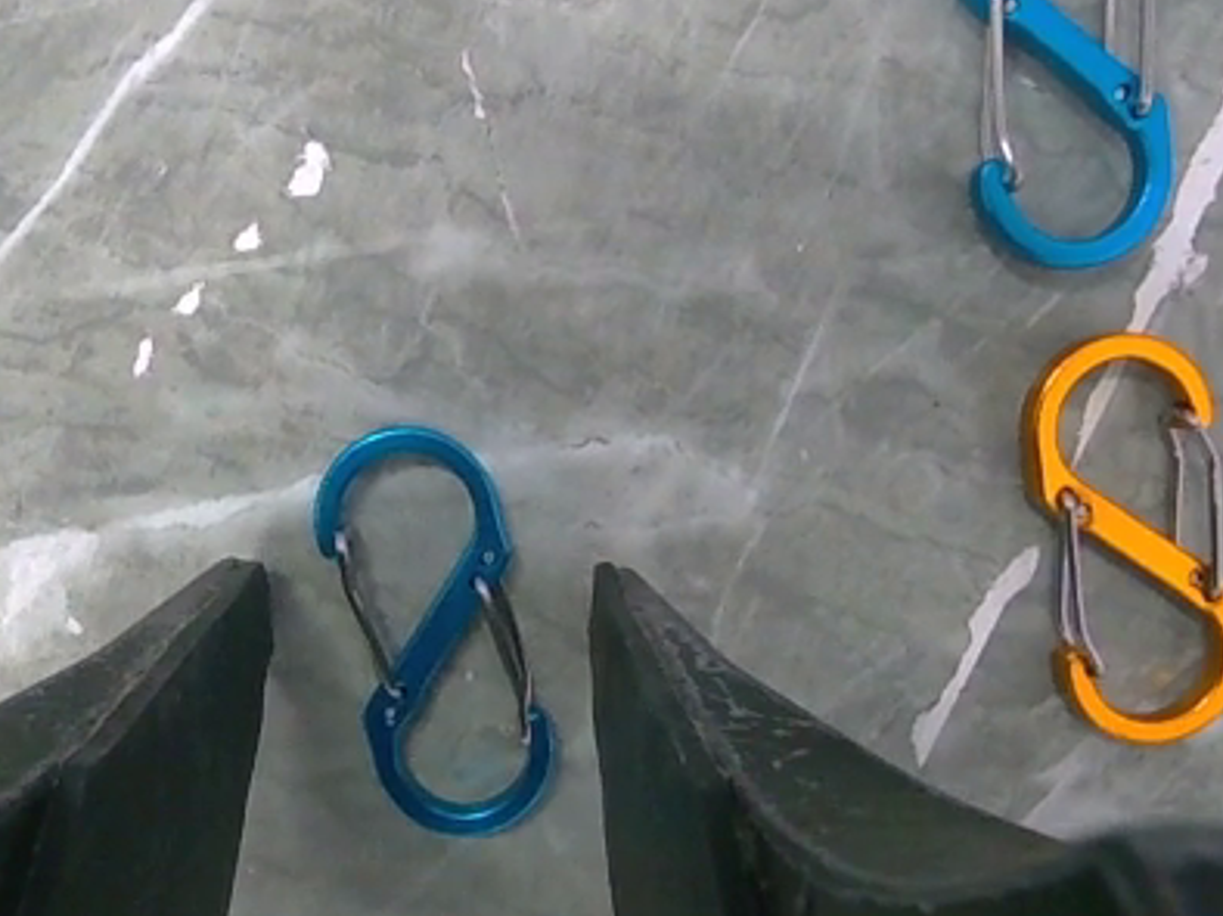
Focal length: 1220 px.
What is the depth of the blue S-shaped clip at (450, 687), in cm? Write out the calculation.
Real size ~ 5.3 cm
Edge pixels: (385, 428), (488, 835)
Size in pixels = sqrt((488 - 385)**2 + (835 - 428)**2) = 420 px
Depth = focal length * real size / size in pixels = 1220 * 5.3 / 420 = 15.4 cm
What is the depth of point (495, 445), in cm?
15.1
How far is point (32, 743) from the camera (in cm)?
8.9
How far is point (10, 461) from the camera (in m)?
0.152
